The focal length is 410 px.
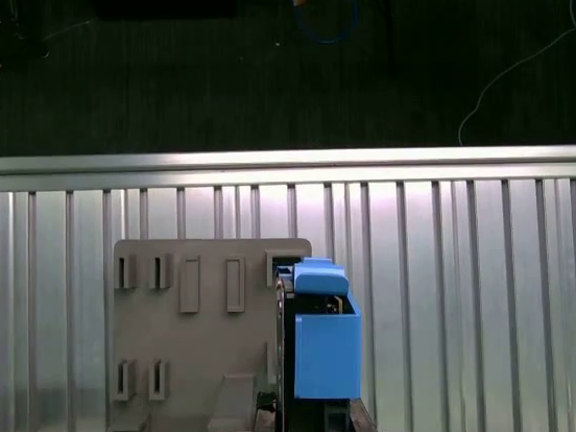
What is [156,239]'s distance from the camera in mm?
436

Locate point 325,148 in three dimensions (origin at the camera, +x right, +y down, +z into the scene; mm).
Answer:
(113, -203, 1266)

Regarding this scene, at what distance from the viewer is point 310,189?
0.450 metres

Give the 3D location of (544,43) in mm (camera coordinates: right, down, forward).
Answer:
(822, -553, 1338)

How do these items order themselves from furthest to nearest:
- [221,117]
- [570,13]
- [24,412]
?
[570,13] → [221,117] → [24,412]

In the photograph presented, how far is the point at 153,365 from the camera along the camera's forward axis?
40.0 centimetres

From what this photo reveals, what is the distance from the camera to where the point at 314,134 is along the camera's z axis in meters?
1.270

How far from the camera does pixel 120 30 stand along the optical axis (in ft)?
4.209

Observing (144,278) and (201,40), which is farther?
(201,40)

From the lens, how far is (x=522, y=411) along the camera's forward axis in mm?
438

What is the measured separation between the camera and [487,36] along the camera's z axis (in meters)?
1.331

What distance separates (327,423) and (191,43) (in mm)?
1346

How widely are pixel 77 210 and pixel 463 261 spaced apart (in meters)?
0.421

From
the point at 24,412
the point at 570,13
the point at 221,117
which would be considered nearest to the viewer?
the point at 24,412

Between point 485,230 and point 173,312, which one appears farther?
point 485,230

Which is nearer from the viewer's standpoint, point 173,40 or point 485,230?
point 485,230

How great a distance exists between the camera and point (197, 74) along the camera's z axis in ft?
4.191

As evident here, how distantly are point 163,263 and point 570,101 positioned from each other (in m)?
1.433

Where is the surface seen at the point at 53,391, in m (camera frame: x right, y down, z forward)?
(-0.245, 0.184, 0.419)

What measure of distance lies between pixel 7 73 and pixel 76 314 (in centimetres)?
117.8

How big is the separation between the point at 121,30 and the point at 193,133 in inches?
15.42

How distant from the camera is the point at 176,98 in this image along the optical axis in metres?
1.268

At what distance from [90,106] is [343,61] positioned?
789 millimetres
